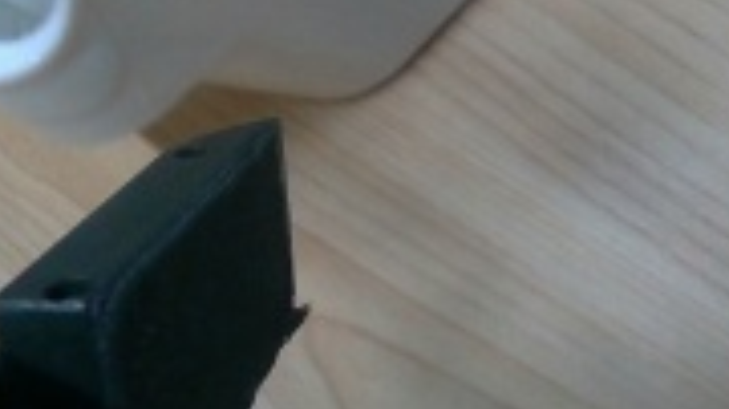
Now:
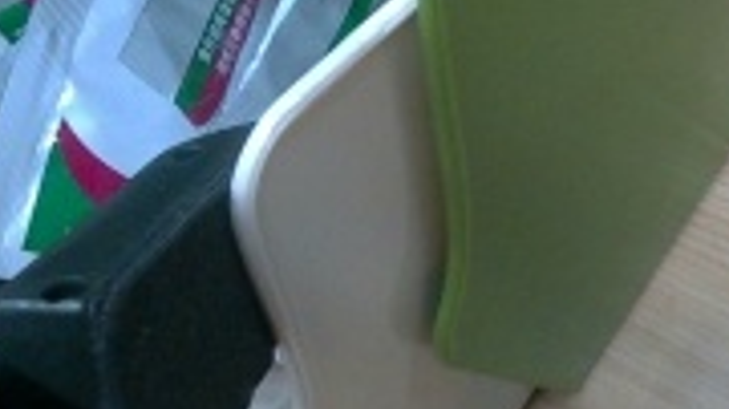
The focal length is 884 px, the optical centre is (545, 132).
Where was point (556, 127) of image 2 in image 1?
out of view
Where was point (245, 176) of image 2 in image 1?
moved
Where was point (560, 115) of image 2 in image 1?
out of view
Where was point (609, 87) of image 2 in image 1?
out of view
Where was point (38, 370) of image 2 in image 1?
on the gripper
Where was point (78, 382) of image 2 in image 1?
on the gripper
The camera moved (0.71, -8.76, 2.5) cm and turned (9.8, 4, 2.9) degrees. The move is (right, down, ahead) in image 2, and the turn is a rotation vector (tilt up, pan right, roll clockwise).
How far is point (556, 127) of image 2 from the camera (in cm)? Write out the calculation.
In image 1: out of view, so can't triangulate
Depth by eye ≈ 12.2 cm
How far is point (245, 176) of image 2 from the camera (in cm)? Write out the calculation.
In image 1: it moved, so can't triangulate
Depth by eye ≈ 7.5 cm
